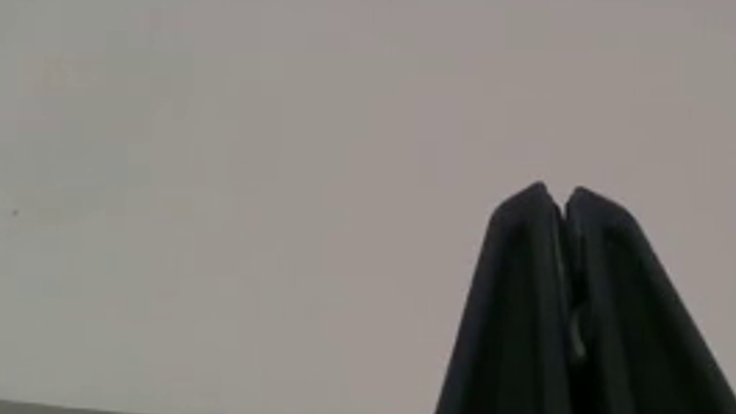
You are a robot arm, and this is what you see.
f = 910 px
Between pixel column 206, row 401 and pixel column 73, row 76, the more distant from the lens is pixel column 73, row 76.
Of pixel column 179, row 329 and pixel column 412, row 115, the one with the larger depth is pixel column 412, row 115.
The distance between the lens and pixel column 440, row 212 is 38.8cm.
